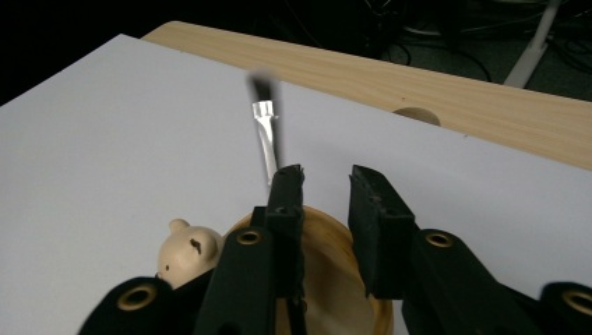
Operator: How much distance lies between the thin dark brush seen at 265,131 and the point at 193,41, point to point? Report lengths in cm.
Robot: 46.6
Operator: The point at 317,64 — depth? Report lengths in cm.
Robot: 39.0
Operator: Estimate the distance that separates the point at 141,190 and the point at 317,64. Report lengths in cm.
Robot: 25.5
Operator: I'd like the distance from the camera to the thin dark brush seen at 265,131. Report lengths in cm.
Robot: 13.6
